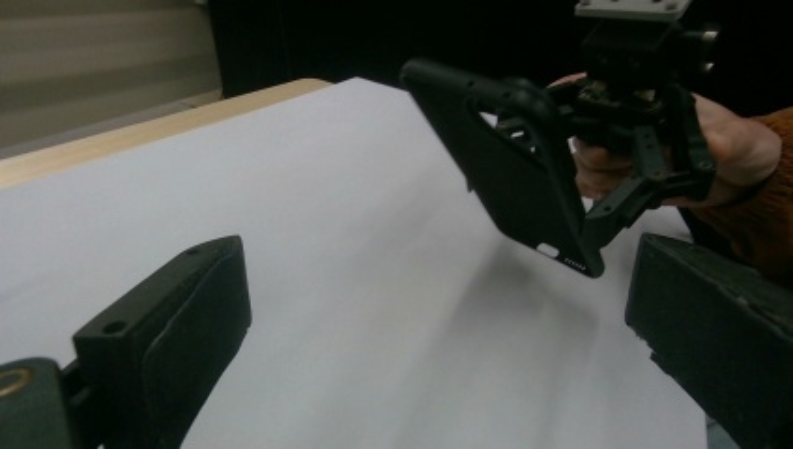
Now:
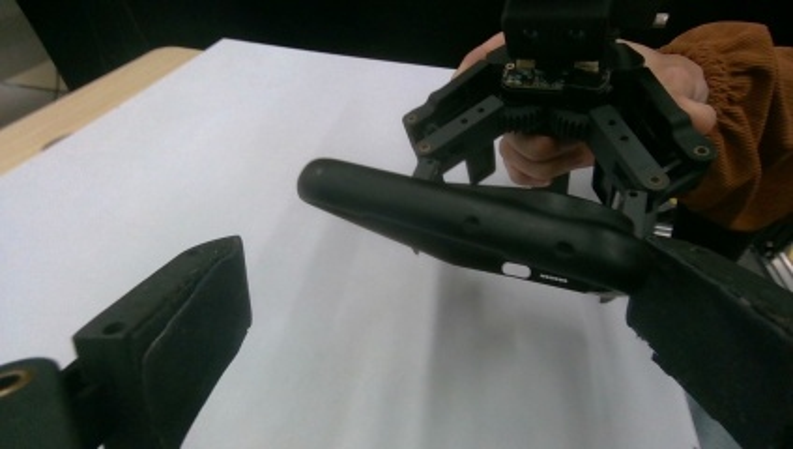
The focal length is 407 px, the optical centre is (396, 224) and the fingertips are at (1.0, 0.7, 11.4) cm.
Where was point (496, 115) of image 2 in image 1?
[565, 118]
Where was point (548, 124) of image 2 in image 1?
[604, 136]
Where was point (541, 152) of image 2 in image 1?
[596, 161]
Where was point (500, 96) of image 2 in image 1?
[573, 106]
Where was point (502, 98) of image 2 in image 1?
[574, 108]
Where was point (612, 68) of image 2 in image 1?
[666, 102]
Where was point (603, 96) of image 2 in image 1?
[648, 118]
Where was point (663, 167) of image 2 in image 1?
[673, 172]
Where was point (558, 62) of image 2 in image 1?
[623, 88]
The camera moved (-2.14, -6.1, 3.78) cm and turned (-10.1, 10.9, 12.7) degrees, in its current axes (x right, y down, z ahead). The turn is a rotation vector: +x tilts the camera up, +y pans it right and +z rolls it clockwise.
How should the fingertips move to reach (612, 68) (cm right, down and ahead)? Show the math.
Same point in image 1: (666, 102)
Lens distortion: small
Without the rotation = (666, 102) rotated by (10.1, -10.9, -12.7) degrees = (543, -14)
Disparity in y = -14 - 68 = -82 px
Pixels from centre = -14 - 224 = -238 px
Depth = (focal length · move down - pixels from centre · move ahead) / disparity = (407 · (-6.1) - (-238) · 3.78) / (-82) = (-2482.7 - (-899.64)) / (-82) = -1583.06 / (-82) = 19.3 cm
Right of the camera = (x - centre x) · depth / focal length = (612 - 396) · 19.3 / 407 = 10.2 cm
Down from the camera = (y - centre y) · depth / focal length = (68 - 224) · 19.3 / 407 = -7.4 cm
Offset = (right, down, depth) - fingertips = (10.2, -7.4, 19.3) - (1.0, 0.7, 11.4) = (9.2, -8.1, 7.9) cm
Between the fingers? no
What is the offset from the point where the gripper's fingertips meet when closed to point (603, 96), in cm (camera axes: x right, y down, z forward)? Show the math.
Same point in image 1: (648, 118)
Lens distortion: small
Without the rotation = (648, 118) rotated by (10.1, -10.9, -12.7) degrees = (530, 6)
Disparity in y = 6 - 96 = -90 px
Pixels from centre = 6 - 224 = -218 px
Depth = (focal length · move down - pixels from centre · move ahead) / disparity = (407 · (-6.1) - (-218) · 3.78) / (-90) = (-2482.7 - (-824.04)) / (-90) = -1658.66 / (-90) = 18.4 cm
Right of the camera = (x - centre x) · depth / focal length = (603 - 396) · 18.4 / 407 = 9.4 cm
Down from the camera = (y - centre y) · depth / focal length = (96 - 224) · 18.4 / 407 = -5.8 cm
Offset = (right, down, depth) - fingertips = (9.4, -5.8, 18.4) - (1.0, 0.7, 11.4) = (8.4, -6.5, 7.0) cm
Between the fingers? no
